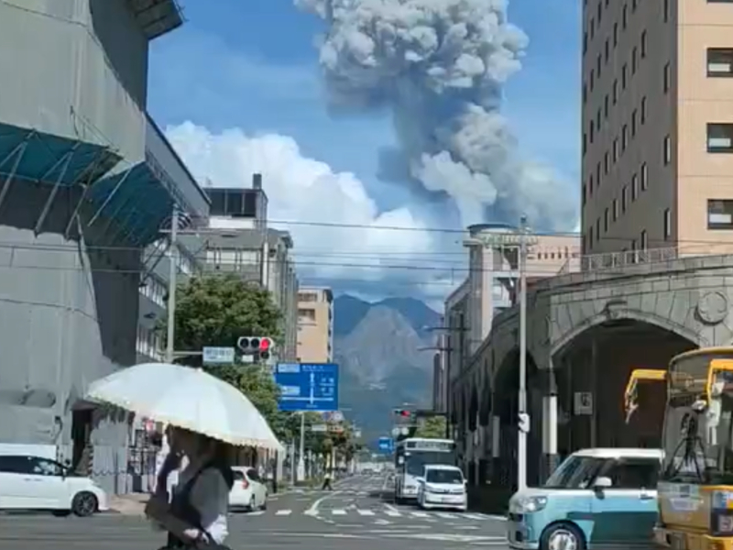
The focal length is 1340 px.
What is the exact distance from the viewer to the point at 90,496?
37.1 metres

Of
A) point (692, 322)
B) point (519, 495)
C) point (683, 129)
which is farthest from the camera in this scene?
point (683, 129)

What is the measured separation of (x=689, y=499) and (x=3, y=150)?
102ft

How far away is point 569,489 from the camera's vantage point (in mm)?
21007

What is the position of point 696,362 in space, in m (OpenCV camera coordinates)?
(4.09, 1.08, 16.59)

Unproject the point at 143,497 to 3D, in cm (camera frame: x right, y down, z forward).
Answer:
(-908, 904, 5451)

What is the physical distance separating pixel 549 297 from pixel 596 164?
23357 millimetres

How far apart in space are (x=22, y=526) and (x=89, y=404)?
18.0 meters

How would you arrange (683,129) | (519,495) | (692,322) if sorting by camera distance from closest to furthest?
(519,495)
(692,322)
(683,129)

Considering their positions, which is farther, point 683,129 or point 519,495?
point 683,129

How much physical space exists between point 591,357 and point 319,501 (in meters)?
15.5

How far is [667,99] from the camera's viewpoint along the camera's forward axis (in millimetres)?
52524

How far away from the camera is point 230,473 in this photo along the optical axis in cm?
951

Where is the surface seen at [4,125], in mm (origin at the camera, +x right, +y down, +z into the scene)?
(-11238, -4646, 41540)

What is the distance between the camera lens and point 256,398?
61.6 meters

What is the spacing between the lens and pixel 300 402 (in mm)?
66181

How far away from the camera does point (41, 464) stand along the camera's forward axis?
120 ft

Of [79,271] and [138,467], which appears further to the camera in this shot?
[138,467]

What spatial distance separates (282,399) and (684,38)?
26.5 metres

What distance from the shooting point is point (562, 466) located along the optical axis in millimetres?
22007

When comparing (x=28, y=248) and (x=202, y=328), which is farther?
(x=202, y=328)

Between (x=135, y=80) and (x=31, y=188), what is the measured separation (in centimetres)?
1116

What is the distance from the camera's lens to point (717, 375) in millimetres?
15508
